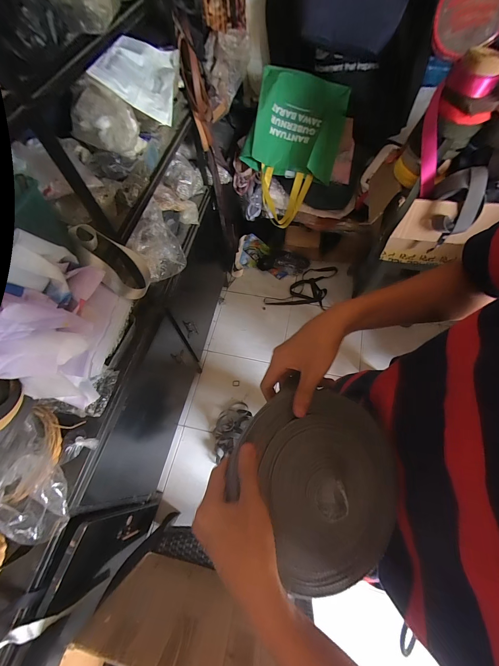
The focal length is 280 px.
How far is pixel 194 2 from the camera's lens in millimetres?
617

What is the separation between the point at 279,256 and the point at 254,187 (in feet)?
1.403

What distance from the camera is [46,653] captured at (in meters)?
0.684

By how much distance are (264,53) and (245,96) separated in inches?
6.97

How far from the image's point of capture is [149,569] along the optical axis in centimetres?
74.0

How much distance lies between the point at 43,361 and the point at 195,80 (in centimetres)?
78.8

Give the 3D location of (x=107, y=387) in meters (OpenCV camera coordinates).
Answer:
(-0.368, 0.140, 0.712)

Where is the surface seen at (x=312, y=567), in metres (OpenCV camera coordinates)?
(0.063, 0.233, 0.274)

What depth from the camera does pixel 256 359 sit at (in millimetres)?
1446

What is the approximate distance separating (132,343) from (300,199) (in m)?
0.978

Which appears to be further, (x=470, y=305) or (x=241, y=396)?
(x=241, y=396)

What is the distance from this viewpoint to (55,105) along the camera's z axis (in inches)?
22.43

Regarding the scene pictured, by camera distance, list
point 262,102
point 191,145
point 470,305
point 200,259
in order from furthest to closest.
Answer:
point 200,259, point 262,102, point 191,145, point 470,305

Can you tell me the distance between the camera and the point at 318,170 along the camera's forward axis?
3.782ft

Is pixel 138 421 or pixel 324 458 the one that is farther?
pixel 138 421

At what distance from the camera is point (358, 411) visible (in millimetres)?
329

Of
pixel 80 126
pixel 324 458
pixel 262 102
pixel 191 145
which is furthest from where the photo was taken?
pixel 262 102

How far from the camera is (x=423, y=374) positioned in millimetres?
308

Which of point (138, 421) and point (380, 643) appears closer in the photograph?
point (380, 643)

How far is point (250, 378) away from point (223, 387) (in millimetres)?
147

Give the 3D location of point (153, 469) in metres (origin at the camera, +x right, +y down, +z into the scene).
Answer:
(-0.442, 0.628, 1.267)

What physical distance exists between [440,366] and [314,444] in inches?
6.50

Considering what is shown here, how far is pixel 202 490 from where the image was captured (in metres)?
1.224
